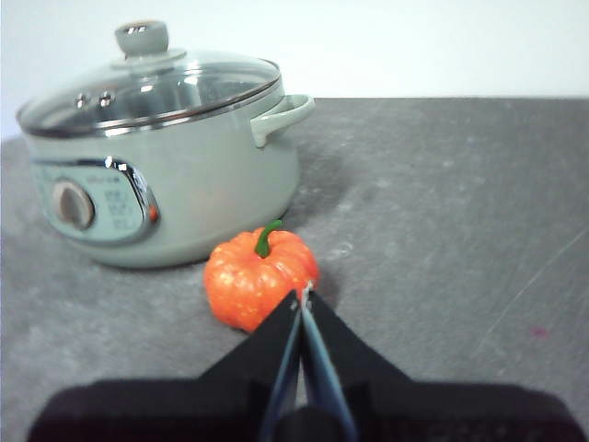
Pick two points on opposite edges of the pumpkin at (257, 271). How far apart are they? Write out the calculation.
True size ≈ 8.1 cm
Edge pixels: (209, 306), (302, 240)
Size in the image = √((302 - 209)² + (306 - 240)²) = 114 px
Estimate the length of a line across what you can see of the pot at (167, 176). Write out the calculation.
True size ≈ 25.2 cm
Edge pixels: (61, 233), (272, 63)
Size in the image = √((272 - 61)² + (233 - 63)²) = 271 px
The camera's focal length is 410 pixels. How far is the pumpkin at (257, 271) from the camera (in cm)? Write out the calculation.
Depth = focal length · true size / size in the image = 410 · 8.1 / 114 = 29.1 cm
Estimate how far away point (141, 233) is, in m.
0.329
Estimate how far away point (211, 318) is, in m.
0.322
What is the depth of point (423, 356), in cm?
26.5
